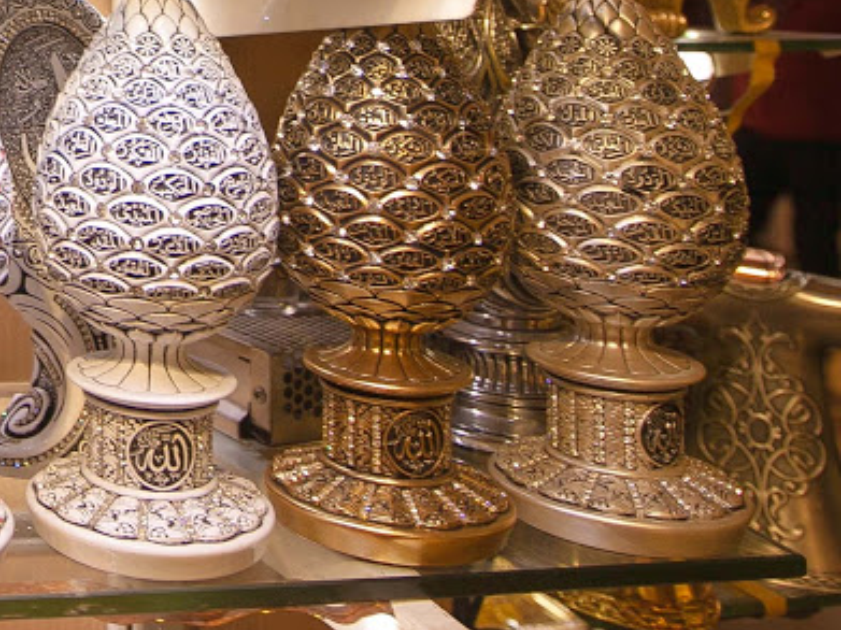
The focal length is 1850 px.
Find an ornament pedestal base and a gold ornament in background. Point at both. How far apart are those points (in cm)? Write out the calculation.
Ornament pedestal base: pixel (616, 487), depth ≈ 74.7 cm
Gold ornament in background: pixel (618, 278), depth ≈ 72.9 cm
Gap across the image ≈ 8.4 cm
Depth gap = 74.7 - 72.9 = 1.8 cm
Straight-line distance = sqrt(gap across the image^2 + depth gap^2) = sqrt(8.4^2 + 1.8^2) = 8.6 cm
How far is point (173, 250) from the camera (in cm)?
66.2
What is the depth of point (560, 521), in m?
0.745
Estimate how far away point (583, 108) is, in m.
0.728
